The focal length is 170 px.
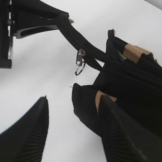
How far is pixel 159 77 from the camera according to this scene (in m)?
0.216

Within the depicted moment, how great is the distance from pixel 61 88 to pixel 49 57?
0.101m

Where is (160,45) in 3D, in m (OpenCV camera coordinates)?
(0.198, -0.090, 0.423)

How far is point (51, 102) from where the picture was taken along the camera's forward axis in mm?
417

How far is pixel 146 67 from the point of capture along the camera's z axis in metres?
0.230

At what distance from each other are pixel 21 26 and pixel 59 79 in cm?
22.0

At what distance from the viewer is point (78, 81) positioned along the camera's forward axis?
0.424 m

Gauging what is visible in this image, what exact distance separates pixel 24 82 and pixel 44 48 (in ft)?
0.369

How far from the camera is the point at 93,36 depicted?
464 millimetres

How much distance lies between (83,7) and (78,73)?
0.738ft

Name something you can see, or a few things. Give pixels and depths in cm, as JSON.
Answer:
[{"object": "bag", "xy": [142, 88], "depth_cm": 21.1}]

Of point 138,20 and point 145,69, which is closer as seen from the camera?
point 145,69

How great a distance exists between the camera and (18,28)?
23.0cm

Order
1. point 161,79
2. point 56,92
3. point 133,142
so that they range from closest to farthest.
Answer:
1. point 133,142
2. point 161,79
3. point 56,92

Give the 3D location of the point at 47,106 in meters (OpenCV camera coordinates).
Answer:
(-0.023, 0.018, 0.113)

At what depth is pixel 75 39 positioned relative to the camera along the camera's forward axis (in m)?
0.218

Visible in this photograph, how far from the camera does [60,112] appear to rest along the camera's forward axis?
0.404 m

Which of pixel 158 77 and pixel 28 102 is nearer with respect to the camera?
pixel 158 77
